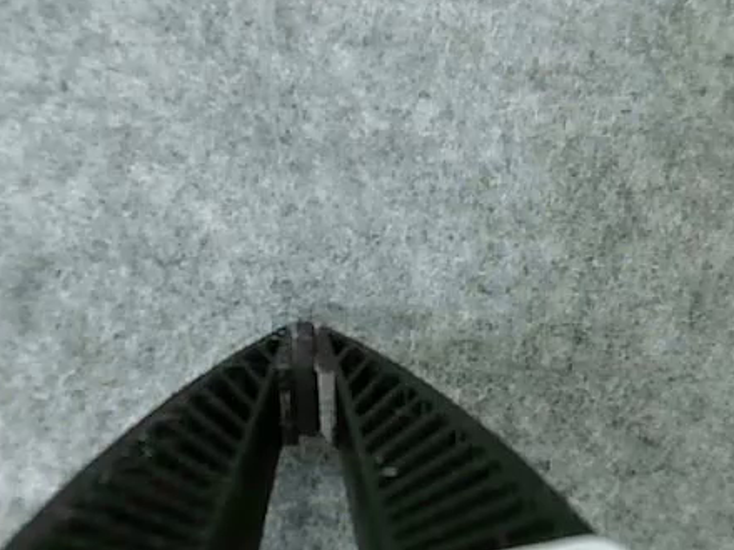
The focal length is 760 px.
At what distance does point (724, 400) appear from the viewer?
0.428 ft

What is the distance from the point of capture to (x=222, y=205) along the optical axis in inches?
4.90

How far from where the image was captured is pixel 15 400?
0.12 m

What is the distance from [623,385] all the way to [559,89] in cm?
5.1

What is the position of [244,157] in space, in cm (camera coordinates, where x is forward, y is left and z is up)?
(12.5, 2.0, 2.0)

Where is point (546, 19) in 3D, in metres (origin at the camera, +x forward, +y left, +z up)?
(0.129, -0.031, 0.044)

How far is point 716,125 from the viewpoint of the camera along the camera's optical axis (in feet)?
0.43

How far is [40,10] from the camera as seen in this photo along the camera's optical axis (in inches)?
4.83

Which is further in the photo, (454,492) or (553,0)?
(553,0)

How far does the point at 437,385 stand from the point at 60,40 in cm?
8.5

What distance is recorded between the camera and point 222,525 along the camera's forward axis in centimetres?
8.7

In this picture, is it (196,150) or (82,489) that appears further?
(196,150)

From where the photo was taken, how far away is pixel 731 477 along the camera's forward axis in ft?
0.43

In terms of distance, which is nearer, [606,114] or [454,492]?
[454,492]

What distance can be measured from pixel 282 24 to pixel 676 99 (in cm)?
6.8

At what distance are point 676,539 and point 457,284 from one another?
55 mm

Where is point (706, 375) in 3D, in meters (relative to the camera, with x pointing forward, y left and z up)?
(0.130, -0.057, -0.017)

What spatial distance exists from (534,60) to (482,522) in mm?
78

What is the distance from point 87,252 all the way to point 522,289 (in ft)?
0.24

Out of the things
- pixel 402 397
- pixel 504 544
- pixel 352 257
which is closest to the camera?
pixel 504 544

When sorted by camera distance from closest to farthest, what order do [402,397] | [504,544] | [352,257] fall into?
[504,544], [402,397], [352,257]

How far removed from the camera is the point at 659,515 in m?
0.13

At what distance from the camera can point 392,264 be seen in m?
0.13
